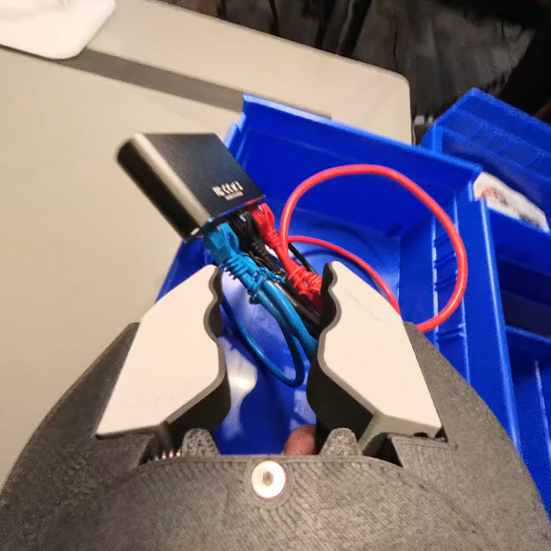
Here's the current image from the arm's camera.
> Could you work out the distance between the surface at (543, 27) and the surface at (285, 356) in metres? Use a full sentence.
Between the surface at (543, 27) and the surface at (285, 356), the distance is 0.818 metres.
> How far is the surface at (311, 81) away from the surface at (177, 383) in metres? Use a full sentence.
Taking depth into account, the surface at (311, 81) and the surface at (177, 383) are 0.485 metres apart.
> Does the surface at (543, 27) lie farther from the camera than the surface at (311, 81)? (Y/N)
Y
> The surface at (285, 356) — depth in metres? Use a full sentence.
The surface at (285, 356) lies at roughly 0.251 metres from the camera.
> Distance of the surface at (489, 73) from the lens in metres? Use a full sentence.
Looking through the camera, the surface at (489, 73) is about 2.353 metres away.
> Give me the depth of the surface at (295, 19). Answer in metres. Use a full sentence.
The camera sees the surface at (295, 19) at a depth of 2.049 metres.
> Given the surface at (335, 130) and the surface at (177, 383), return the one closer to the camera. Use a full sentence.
For the surface at (335, 130) versus the surface at (177, 383), closer to the camera is the surface at (177, 383).
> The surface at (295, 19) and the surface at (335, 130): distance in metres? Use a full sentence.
The surface at (295, 19) and the surface at (335, 130) sit about 2.457 metres from each other.
